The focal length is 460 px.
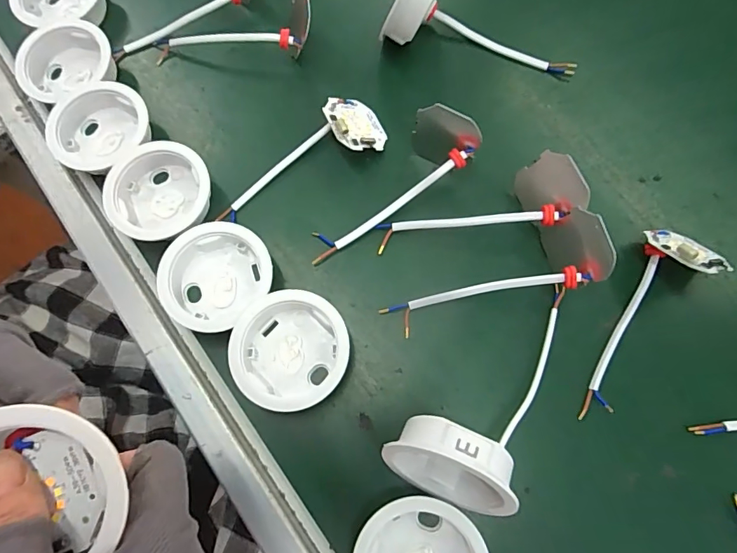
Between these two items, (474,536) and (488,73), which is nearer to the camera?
(474,536)

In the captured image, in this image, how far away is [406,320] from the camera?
305mm

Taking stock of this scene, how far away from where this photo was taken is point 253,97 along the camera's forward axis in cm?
37.2

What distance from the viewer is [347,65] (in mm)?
377

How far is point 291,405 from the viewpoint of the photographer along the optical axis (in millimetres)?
272

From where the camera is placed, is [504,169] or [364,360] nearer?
[364,360]

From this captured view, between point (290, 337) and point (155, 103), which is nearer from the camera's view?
point (290, 337)

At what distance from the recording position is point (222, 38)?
35.8 centimetres

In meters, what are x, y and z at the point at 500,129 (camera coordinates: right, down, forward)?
(0.100, -0.111, 0.348)

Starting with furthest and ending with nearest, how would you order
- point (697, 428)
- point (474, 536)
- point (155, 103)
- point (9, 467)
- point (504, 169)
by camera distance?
point (155, 103) > point (504, 169) > point (697, 428) > point (474, 536) > point (9, 467)

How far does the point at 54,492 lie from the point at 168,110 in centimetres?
29.4

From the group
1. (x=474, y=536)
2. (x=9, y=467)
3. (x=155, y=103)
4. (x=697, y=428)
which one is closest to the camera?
(x=9, y=467)

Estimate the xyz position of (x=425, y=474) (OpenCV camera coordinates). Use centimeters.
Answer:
(3.3, 11.6, 27.1)

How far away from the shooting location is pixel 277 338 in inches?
11.96

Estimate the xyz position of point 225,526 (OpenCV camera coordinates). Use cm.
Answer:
(-11.5, 20.1, 37.1)

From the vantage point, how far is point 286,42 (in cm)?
35.3

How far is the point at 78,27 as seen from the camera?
1.185 ft

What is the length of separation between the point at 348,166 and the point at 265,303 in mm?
124

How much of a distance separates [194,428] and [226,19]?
1.078ft

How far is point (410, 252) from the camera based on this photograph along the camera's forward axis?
320mm

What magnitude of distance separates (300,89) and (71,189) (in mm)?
188

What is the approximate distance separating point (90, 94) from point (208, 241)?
0.156 meters

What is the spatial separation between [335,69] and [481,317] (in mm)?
232
